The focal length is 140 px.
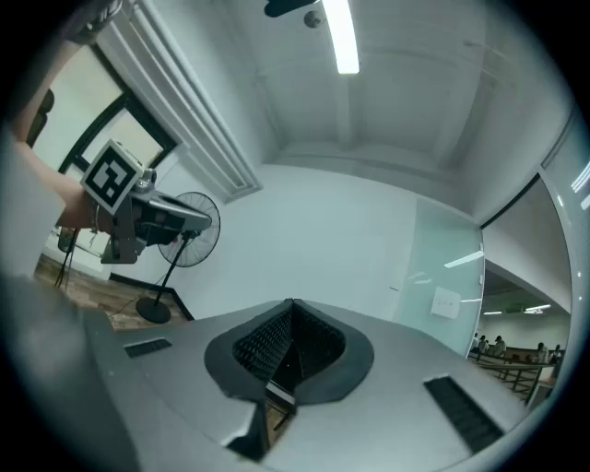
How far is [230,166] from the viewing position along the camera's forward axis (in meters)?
1.812

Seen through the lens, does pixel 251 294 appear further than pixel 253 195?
No

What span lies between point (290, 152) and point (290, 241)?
1.819 metres

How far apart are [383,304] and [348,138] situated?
226.3cm

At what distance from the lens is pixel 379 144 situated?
185.5 cm

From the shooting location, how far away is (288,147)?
2.458 metres

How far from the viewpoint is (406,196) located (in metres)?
1.293

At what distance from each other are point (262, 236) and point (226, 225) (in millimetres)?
660

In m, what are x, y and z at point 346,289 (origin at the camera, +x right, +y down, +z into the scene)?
(0.447, 0.477, 1.110)

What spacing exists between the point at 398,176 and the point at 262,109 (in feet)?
7.783

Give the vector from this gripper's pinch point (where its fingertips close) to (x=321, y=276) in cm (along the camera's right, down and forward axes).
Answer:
(25.3, 33.2, 111.1)

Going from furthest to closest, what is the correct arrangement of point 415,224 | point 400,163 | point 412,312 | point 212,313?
point 400,163 → point 212,313 → point 415,224 → point 412,312

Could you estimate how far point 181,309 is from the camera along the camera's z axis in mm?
1454

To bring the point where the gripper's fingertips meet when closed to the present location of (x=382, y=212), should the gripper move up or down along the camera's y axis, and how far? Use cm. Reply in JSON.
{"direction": "up", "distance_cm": 27.3}

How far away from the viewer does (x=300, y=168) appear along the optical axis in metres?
1.935

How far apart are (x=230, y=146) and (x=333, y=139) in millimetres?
1720

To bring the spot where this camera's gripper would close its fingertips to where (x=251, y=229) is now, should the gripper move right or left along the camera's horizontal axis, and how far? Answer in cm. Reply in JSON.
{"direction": "left", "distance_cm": 52.3}

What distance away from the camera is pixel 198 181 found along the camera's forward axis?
1.647 meters

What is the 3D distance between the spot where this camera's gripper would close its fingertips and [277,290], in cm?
126.9

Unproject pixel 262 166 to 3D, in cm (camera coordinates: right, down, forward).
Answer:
(-54.4, -115.3, 222.8)

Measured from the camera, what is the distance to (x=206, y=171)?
1663mm

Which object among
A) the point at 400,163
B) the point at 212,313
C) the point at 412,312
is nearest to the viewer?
the point at 412,312

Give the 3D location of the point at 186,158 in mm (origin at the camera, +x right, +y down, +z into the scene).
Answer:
(-1375, -968, 1397)

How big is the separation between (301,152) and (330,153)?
51.4cm

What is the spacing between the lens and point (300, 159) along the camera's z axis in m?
2.210

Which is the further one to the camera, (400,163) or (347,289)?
(400,163)

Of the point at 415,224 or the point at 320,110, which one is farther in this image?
the point at 320,110
